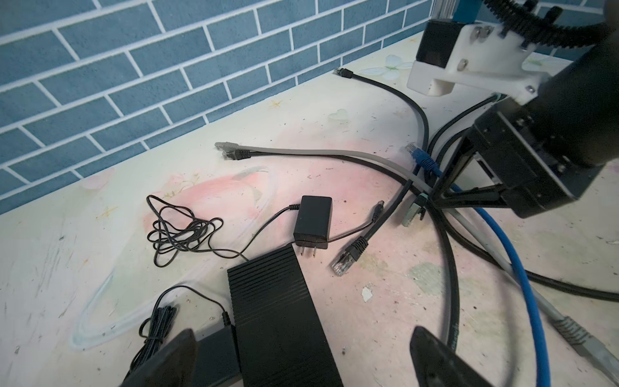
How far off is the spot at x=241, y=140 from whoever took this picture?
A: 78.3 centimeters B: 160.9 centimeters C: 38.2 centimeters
C
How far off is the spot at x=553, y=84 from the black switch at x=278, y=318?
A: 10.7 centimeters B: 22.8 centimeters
B
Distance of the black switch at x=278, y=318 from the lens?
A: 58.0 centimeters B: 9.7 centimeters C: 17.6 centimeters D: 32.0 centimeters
C
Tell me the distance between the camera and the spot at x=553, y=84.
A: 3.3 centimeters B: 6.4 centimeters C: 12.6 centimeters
C
